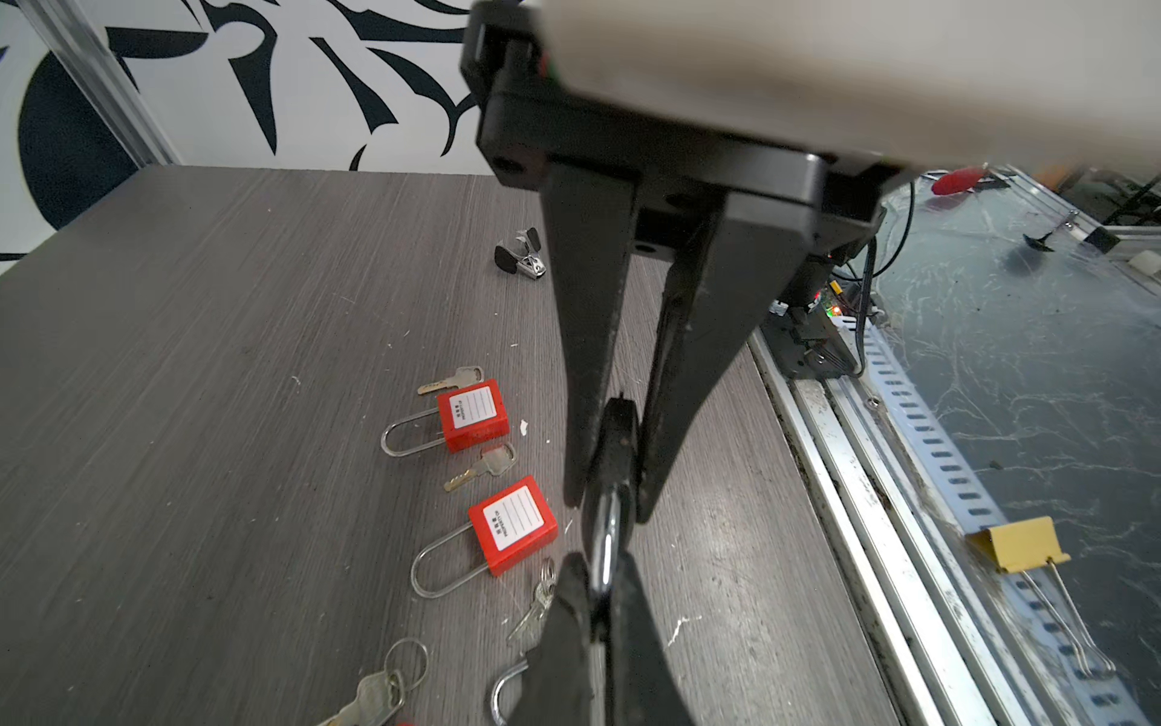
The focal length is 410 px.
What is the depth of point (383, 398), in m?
0.326
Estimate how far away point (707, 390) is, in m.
0.095
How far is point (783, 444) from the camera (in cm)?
32.6
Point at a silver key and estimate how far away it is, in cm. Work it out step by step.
Location: (469, 376)
Edges: (418, 388), (483, 371)
Size in the image = sqrt((483 - 418)^2 + (388 - 371)^2) = 67 px
Physical size: about 5.3 cm
Distance from the camera = focal length * physical size / size in the image = 410 * 5.3 / 67 = 32.4 cm
